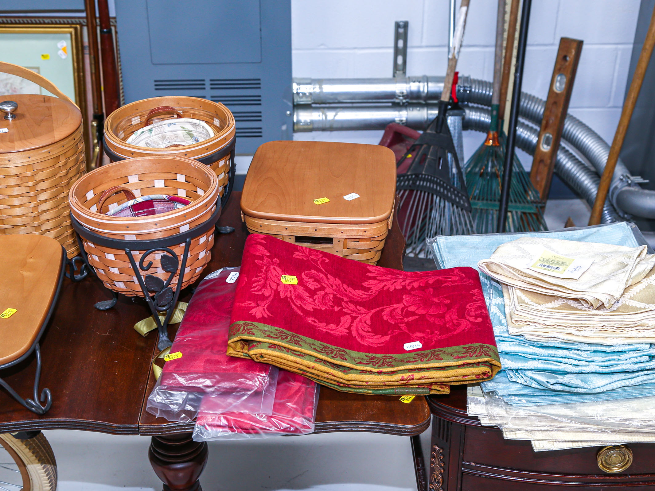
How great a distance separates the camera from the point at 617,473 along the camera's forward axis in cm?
130

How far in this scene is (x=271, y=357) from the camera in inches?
44.7

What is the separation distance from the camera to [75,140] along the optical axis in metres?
1.42

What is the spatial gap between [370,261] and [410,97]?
173 centimetres

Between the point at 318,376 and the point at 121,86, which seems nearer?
the point at 318,376

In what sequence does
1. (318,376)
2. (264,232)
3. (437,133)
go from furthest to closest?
1. (437,133)
2. (264,232)
3. (318,376)

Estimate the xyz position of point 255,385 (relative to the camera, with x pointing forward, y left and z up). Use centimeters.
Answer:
(114, 11, -22)

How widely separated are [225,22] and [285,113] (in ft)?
1.40

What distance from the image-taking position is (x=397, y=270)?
1.38m

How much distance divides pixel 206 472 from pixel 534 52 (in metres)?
2.18

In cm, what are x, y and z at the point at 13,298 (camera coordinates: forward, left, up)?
(125, 55, -9)

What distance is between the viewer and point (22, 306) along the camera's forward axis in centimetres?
123

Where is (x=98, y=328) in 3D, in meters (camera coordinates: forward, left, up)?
(1.33, 0.43, -0.15)

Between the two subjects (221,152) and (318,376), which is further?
(221,152)

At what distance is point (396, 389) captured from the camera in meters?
1.17

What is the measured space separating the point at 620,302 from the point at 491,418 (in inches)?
12.2

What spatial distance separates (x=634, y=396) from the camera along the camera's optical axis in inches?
47.5

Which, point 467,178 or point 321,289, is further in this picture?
point 467,178

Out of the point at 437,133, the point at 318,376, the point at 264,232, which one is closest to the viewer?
the point at 318,376

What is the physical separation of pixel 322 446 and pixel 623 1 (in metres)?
2.19

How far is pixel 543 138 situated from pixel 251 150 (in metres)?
1.22

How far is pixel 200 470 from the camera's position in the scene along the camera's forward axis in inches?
58.6

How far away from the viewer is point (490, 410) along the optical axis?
1198 millimetres
